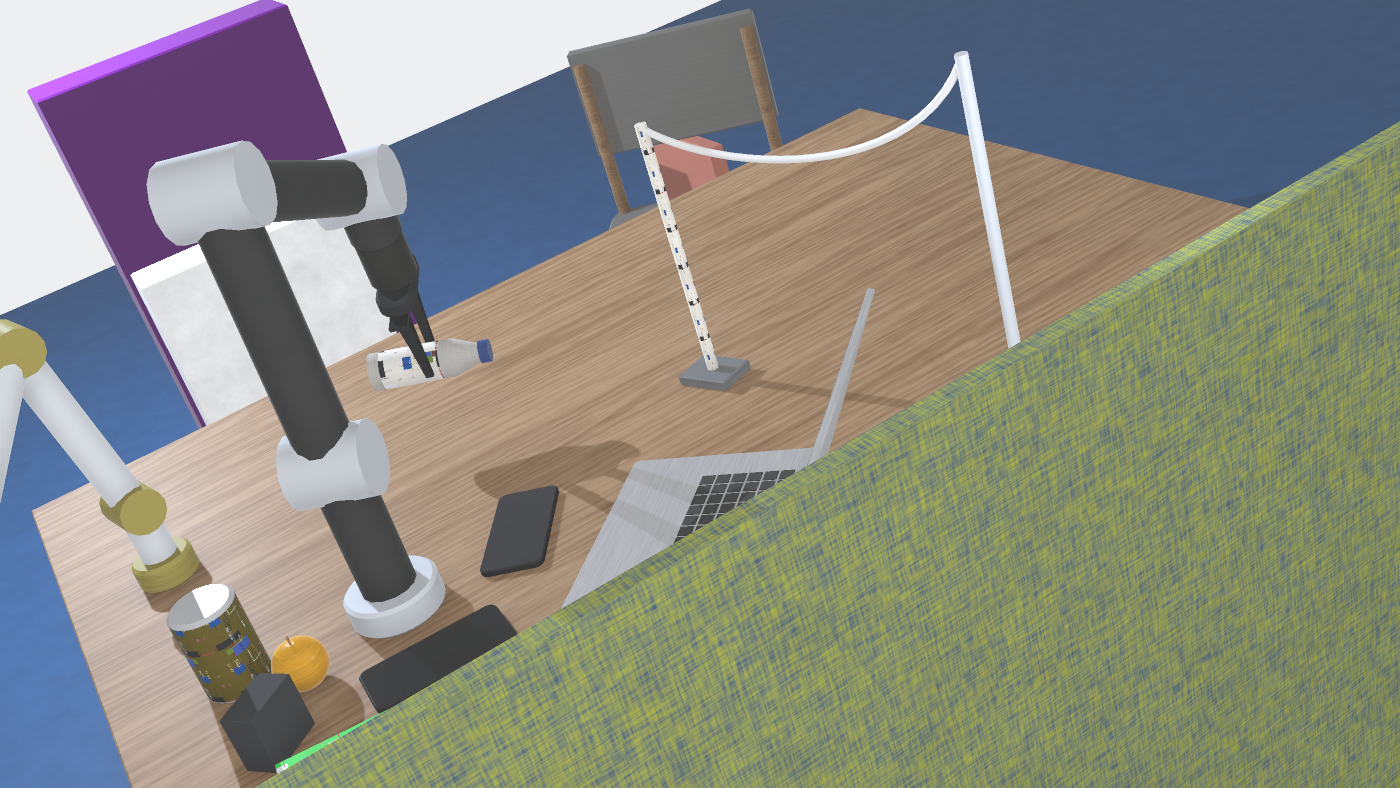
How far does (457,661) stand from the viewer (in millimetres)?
1521

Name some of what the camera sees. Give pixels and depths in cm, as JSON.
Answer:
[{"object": "phone", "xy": [435, 657], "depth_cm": 153.7}, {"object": "can", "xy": [218, 641], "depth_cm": 153.8}]

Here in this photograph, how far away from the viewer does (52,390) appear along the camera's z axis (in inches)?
66.08

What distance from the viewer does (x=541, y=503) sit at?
1743mm

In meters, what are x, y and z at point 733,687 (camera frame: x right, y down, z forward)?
(0.024, 0.209, 1.054)

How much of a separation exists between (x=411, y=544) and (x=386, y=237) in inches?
14.33

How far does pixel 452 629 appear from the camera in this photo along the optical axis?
1572mm

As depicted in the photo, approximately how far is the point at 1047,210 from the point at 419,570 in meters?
1.01

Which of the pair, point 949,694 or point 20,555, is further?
point 20,555

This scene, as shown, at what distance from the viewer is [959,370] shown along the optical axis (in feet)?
5.80

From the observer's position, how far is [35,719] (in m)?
3.11

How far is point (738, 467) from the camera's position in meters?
1.69

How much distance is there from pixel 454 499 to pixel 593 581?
320 millimetres

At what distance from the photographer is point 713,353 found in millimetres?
1890

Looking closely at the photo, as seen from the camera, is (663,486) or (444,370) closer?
(663,486)

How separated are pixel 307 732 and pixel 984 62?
13.219ft

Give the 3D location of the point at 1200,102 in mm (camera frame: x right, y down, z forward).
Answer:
(1436, -837, 4241)

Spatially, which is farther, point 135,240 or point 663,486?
point 135,240
